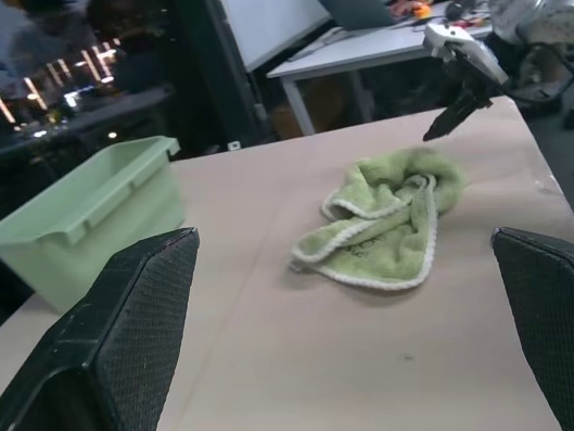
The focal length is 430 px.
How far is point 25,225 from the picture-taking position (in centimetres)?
55.5

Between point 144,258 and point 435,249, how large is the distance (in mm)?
423

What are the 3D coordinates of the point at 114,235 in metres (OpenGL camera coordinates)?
(-0.218, -0.025, -0.551)

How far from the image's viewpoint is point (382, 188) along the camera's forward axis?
54.1 cm

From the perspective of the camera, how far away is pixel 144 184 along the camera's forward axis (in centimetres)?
60.3

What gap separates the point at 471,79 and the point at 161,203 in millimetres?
445

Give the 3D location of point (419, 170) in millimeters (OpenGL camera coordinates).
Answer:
(167, 56, -536)

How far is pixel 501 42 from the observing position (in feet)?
1.46

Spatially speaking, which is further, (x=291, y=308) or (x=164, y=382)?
(x=291, y=308)

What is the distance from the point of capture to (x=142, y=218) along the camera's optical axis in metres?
0.60

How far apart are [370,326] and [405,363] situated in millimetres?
53

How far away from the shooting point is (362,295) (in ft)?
1.42

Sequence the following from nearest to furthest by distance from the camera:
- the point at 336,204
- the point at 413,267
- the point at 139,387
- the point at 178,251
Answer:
1. the point at 139,387
2. the point at 178,251
3. the point at 413,267
4. the point at 336,204

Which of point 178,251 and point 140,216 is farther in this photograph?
point 140,216

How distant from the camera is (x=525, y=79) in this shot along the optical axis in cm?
44.9

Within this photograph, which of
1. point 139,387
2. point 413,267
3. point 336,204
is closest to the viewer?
point 139,387

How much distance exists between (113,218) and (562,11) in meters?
0.54

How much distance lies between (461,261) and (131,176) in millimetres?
411

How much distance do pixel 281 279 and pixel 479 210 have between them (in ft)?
0.79

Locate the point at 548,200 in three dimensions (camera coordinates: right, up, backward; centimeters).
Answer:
(28.7, 1.7, -45.9)

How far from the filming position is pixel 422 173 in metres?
0.54

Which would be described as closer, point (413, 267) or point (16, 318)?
point (413, 267)

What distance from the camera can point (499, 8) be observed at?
454 mm
